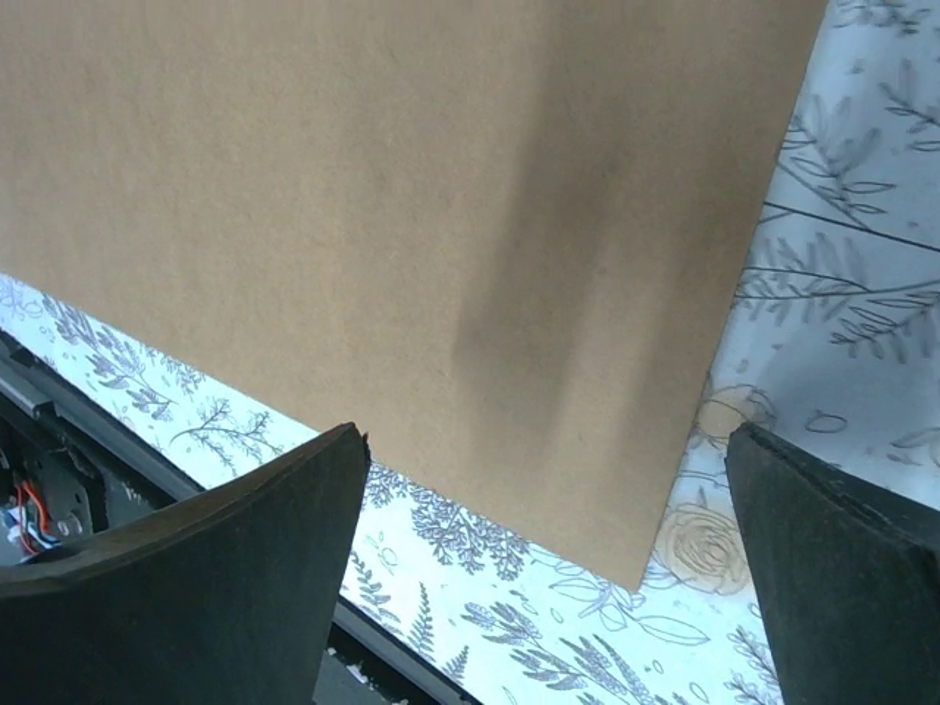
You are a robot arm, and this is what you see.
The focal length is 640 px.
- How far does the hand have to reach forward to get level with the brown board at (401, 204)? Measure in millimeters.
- 68mm.
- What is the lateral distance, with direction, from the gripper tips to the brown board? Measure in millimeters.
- Left 41mm.
